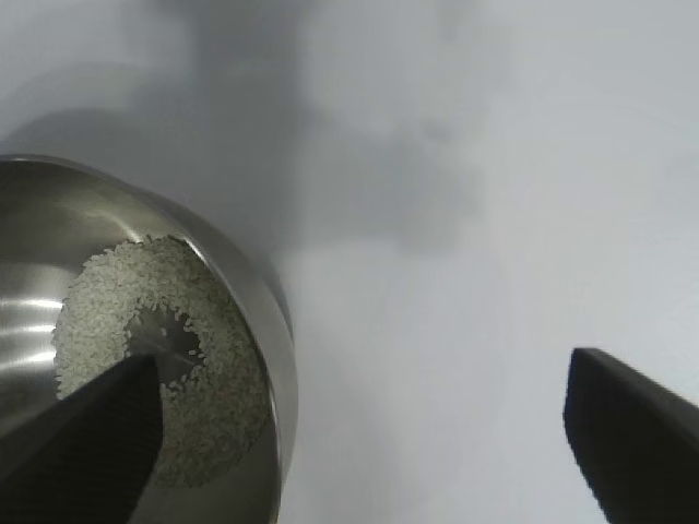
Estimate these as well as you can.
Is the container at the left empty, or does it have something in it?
It has a layer of small pale grains in it, with a mostly bare patch in the middle.

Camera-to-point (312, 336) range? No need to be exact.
279 millimetres

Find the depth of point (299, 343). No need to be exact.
280 millimetres

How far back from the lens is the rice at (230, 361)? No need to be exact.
283 millimetres

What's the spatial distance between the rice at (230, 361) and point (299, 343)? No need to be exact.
36 millimetres

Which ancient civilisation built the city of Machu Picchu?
Machu Picchu was built by the Inca.

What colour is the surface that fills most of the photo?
Pale grey or white

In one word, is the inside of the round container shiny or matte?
Shiny

